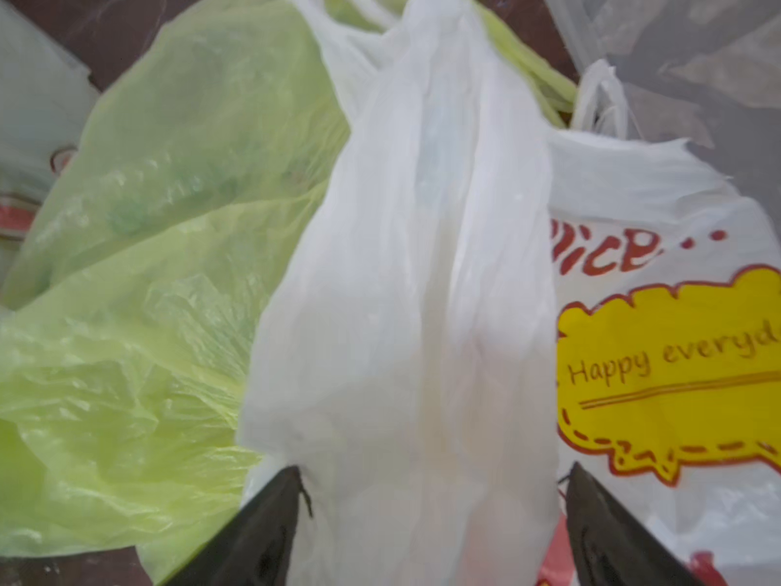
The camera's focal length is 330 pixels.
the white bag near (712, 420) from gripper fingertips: 10.2 centimetres.
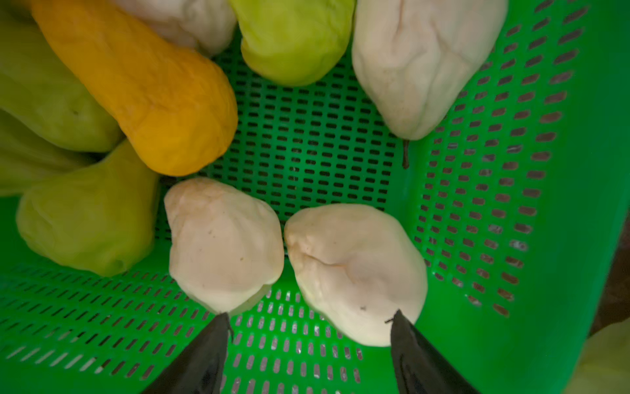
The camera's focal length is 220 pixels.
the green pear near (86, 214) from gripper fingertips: 12.4 centimetres.
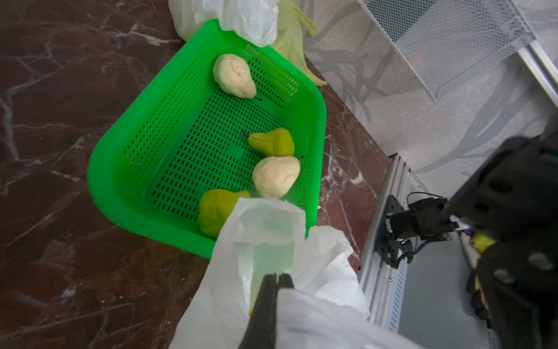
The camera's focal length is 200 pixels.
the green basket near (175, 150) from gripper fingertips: 28.8 centimetres.
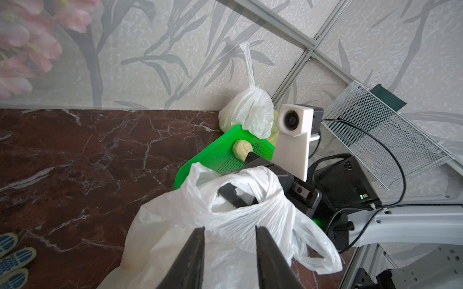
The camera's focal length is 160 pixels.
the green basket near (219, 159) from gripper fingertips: 44.4 centimetres.
